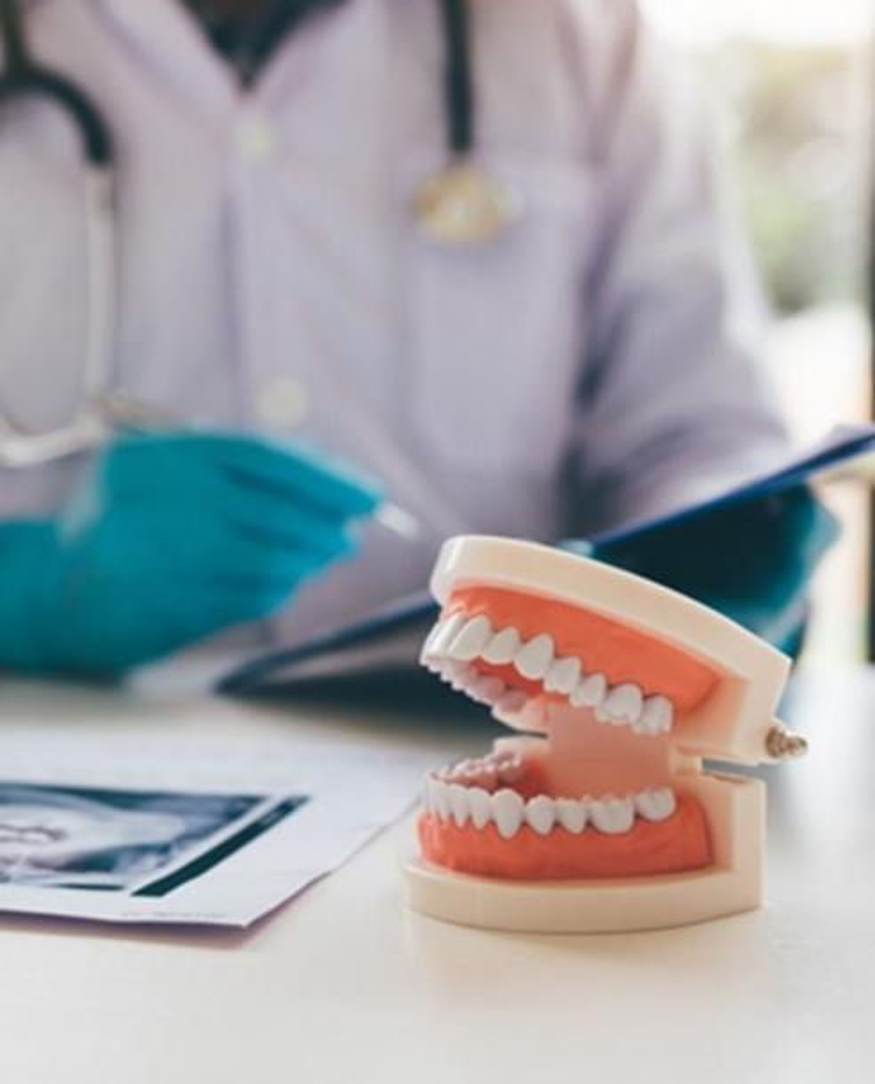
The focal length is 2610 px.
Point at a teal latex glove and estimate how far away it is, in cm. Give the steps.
Position in the image: (737, 561)
Edges: (566, 543), (815, 561)
Size in the image = √((815 − 566)² + (561 − 543)²) = 250 px
Actual size ≈ 6.9 cm
Depth = focal length × actual size ÷ size in the image = 2610 × 6.9 ÷ 250 = 72.0 cm
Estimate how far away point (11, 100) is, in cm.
95.8
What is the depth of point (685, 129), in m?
1.00
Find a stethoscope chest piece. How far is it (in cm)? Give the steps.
Position in the image: (465, 207)
Edges: (413, 207), (521, 205)
Size in the image = √((521 − 413)² + (207 − 205)²) = 108 px
Actual size ≈ 4.0 cm
Depth = focal length × actual size ÷ size in the image = 2610 × 4.0 ÷ 108 = 96.7 cm
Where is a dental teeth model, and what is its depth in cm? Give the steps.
Position in the image: (594, 748)
Edges: (545, 549), (637, 926)
Size in the image = √((637 − 545)² + (926 − 549)²) = 388 px
Actual size ≈ 8.3 cm
Depth = focal length × actual size ÷ size in the image = 2610 × 8.3 ÷ 388 = 55.8 cm
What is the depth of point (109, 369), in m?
0.96
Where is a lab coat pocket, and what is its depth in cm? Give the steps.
Position in the image: (504, 330)
Edges: (472, 469), (543, 162)
Size in the image = √((543 − 472)² + (469 − 162)²) = 315 px
Actual size ≈ 11.9 cm
Depth = focal length × actual size ÷ size in the image = 2610 × 11.9 ÷ 315 = 98.6 cm
